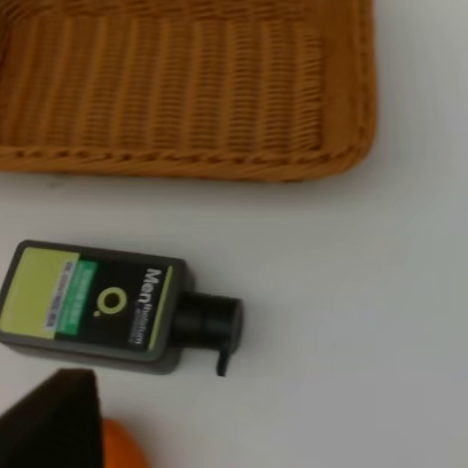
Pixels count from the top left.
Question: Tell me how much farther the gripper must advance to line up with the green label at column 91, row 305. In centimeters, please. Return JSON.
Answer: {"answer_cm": 23.7}

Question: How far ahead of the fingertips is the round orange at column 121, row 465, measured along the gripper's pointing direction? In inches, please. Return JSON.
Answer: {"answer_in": 7.3}

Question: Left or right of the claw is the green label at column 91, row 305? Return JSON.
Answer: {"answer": "left"}

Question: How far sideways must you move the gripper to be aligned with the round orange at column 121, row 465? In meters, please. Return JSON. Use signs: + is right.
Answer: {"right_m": -0.098}

